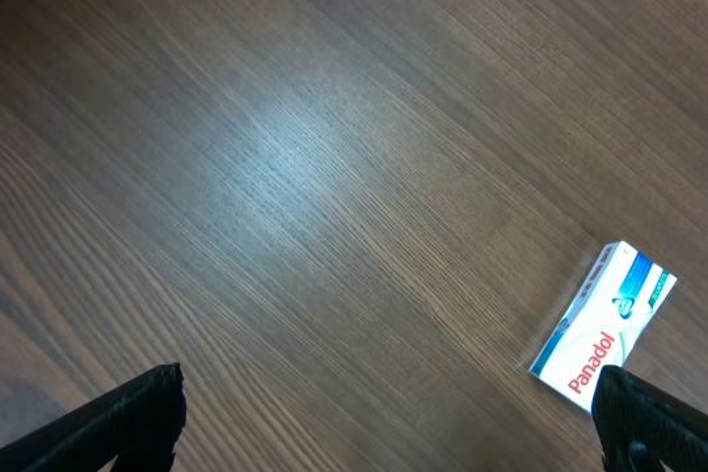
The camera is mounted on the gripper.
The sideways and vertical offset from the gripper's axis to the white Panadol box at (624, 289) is 0.171 m to the right and 0.098 m down.
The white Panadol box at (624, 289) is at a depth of 0.309 m.
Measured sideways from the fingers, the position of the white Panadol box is 0.171 m to the right.
